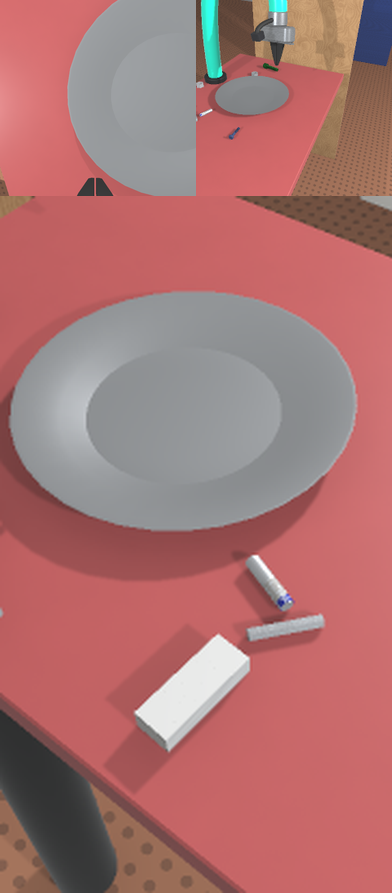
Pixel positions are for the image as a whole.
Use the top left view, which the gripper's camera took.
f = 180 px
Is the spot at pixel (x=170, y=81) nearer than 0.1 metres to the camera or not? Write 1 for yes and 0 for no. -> 0
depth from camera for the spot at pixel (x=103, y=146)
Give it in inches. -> 9.6 inches.
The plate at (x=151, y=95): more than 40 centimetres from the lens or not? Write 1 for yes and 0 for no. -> 0
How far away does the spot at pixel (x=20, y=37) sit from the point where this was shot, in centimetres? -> 24.8 centimetres.
